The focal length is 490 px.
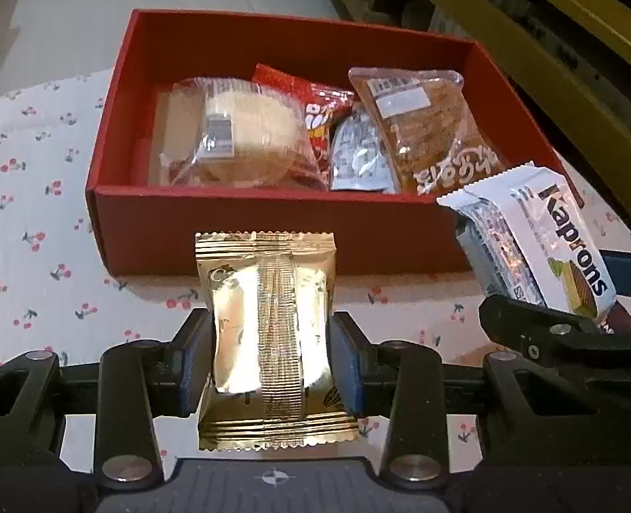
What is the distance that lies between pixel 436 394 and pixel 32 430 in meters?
0.069

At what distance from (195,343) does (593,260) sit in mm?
164

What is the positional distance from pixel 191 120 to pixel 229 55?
61 millimetres

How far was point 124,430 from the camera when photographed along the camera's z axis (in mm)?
70

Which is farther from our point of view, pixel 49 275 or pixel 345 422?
pixel 49 275

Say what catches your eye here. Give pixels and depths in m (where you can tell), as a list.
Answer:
- brown biscuit pack [426, 127]: 0.313 m
- red box [263, 222]
- gold foil packet [269, 333]: 0.156 m
- red packet [325, 117]: 0.348 m

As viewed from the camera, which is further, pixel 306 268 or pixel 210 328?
pixel 306 268

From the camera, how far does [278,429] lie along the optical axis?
0.145 metres

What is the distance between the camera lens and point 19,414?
0.219 ft

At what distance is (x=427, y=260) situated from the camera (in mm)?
293

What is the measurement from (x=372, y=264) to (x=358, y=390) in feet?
0.607

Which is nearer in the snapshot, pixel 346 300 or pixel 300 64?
pixel 346 300

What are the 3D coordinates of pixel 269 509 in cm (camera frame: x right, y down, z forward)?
(-0.5, 3.2, 5.6)

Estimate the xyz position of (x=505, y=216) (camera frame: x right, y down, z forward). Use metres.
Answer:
(0.074, -0.014, 0.180)

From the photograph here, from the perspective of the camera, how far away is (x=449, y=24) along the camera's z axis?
2.450 ft

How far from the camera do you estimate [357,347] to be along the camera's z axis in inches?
4.54

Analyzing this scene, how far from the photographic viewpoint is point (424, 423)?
75 millimetres

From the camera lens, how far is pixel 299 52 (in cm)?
35.9
